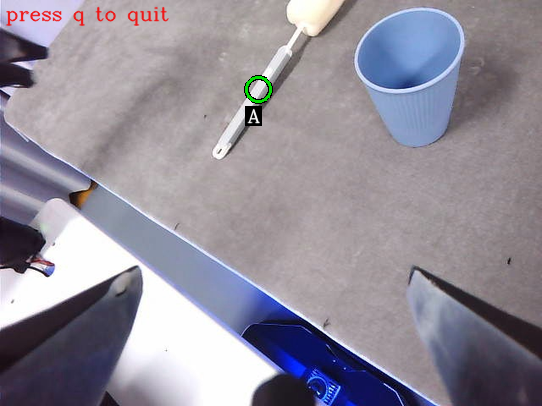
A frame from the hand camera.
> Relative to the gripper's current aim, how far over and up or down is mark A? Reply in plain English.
That's 2.4 centimetres left and 3.0 centimetres up.
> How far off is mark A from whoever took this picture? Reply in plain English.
49.3 centimetres or so.
